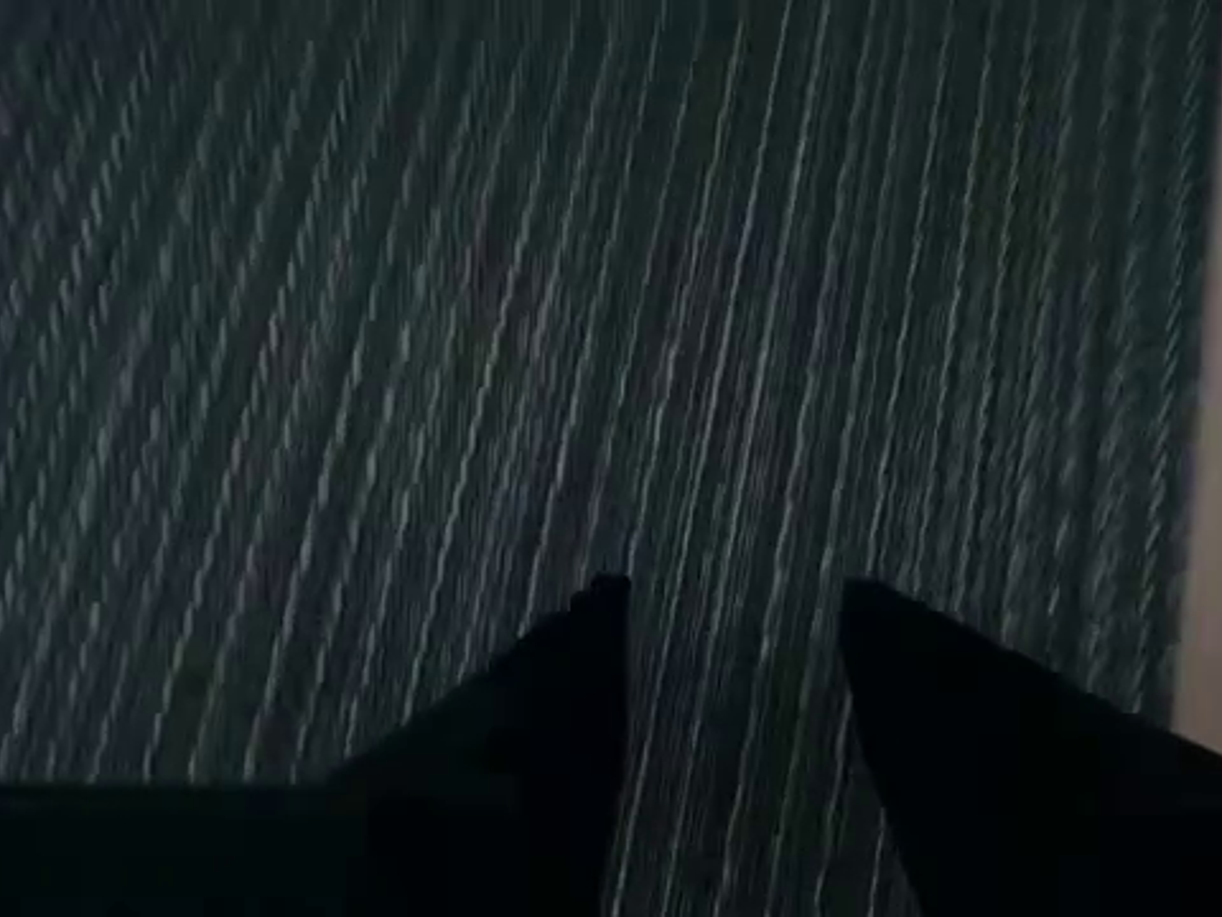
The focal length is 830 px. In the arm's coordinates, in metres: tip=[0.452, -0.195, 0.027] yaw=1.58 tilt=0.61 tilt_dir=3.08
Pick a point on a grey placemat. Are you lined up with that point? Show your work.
Grey placemat: at (393, 309)
Where the gripper would land if lowered straight down: (719, 621)
Error right in the picture ~ -0.054 m
Error up in the picture ~ 0.050 m
Picture right, in the arm's axes = (cos(yaw), sin(yaw)) = (cos(1.58), sin(1.58)) = (-0.009, 1.000)
Picture up, in the arm's axes = (-sin(yaw), cos(yaw)) = (-1.000, -0.009)
Move = error right * picture right + error up * picture up = -0.054 * (-0.009, 1.000) + 0.050 * (-1.000, -0.009) = (-0.050, -0.054) m
Target = tip + move = (0.452, -0.195) + (-0.050, -0.054) = (0.402, -0.249) m
Length of the move = sqrt((-0.050)**2 + (-0.054)**2) = 0.074 m
Lined up (within 0.02 m)? 0.074 >= 0.02, so no
